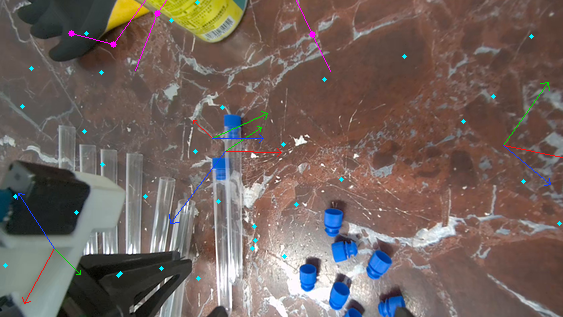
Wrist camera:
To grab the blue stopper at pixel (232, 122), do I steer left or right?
Left.
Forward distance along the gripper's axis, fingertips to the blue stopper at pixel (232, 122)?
The blue stopper at pixel (232, 122) is 15.1 cm ahead.
